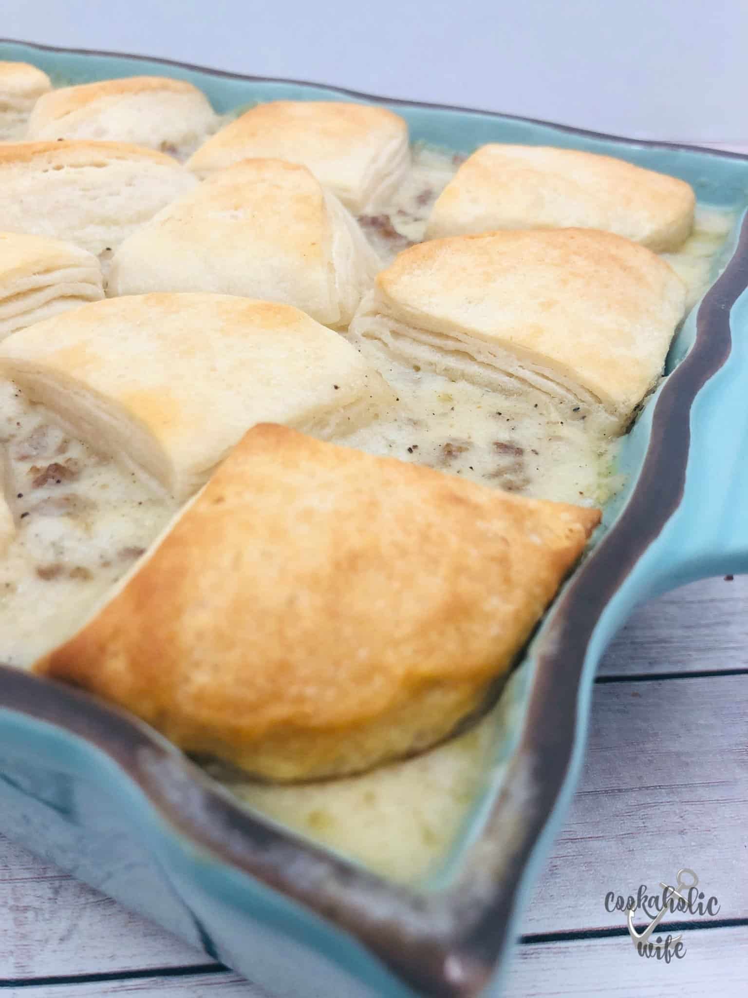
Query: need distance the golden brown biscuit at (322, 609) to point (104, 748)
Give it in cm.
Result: 3.6 centimetres
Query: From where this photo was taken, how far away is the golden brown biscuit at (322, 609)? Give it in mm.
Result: 194 millimetres
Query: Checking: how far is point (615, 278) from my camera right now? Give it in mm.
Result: 268 millimetres
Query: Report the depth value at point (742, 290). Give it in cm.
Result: 26.7 centimetres
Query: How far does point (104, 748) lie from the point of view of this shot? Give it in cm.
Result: 17.7 centimetres
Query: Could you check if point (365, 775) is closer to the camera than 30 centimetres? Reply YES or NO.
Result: YES
